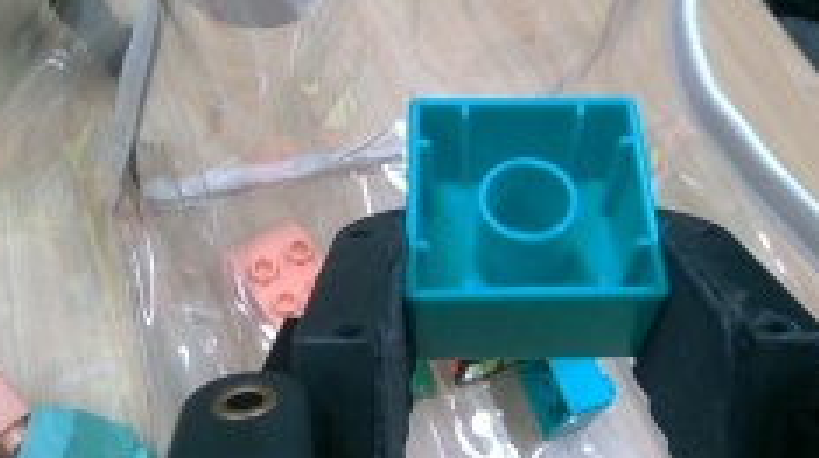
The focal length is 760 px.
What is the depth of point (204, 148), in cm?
34.2
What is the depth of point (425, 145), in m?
0.102
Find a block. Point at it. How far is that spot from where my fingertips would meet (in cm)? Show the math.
Where the fingertips would meet: at (524, 261), depth ~ 11.2 cm
Block: at (533, 267), depth ~ 9.4 cm
Forward = object depth - fingertip depth = 9.4 - 11.2 = -1.8 cm
Right of the fingertips ~ 0.0 cm
Down from the fingertips ~ 0.0 cm
Straight-line distance = sqrt(forward**2 + right**2 + down**2) = sqrt((-1.8)**2 + 0.0**2 + 0.0**2) = 1.8 cm
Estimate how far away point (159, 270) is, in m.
0.303
